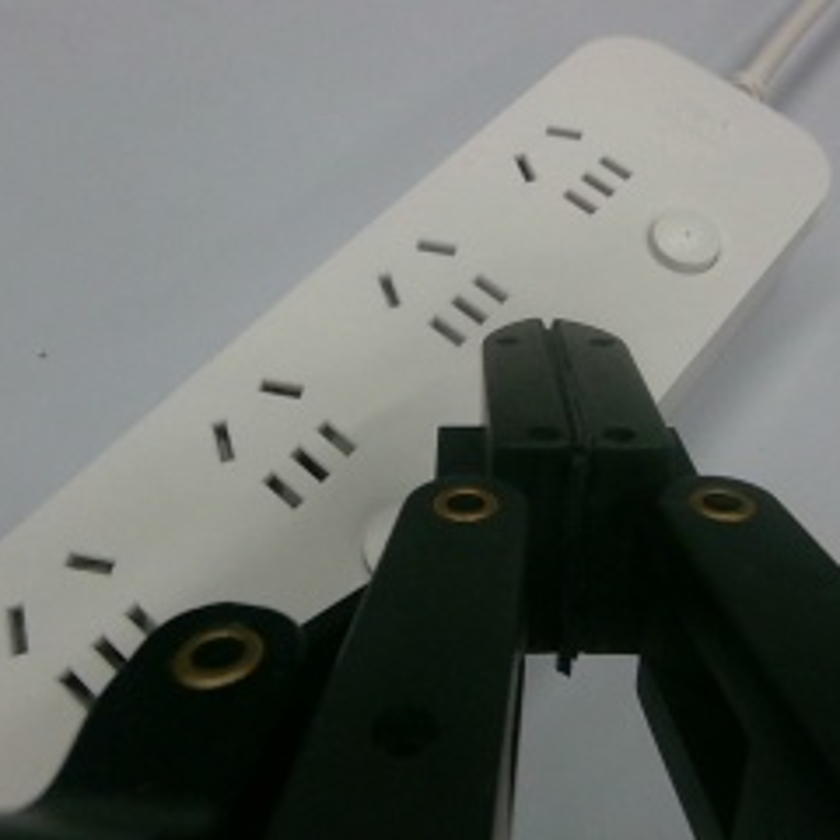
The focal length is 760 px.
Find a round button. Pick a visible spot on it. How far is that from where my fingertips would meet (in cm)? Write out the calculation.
Where the fingertips would meet: at (561, 433), depth: about 11.2 cm
Round button: at (680, 236), depth: about 15.5 cm
Forward = object depth - fingertip depth = 15.5 - 11.2 = 4.3 cm
Right of the fingertips: about 2.8 cm
Down from the fingertips: about -4.0 cm
Total distance = sqrt(forward^2 + right^2 + down^2) = sqrt(4.3^2 + 2.8^2 + (-4.0)^2) = 6.5 cm
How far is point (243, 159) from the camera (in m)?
0.199
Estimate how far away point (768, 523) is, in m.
0.076
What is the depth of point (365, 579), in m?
0.122
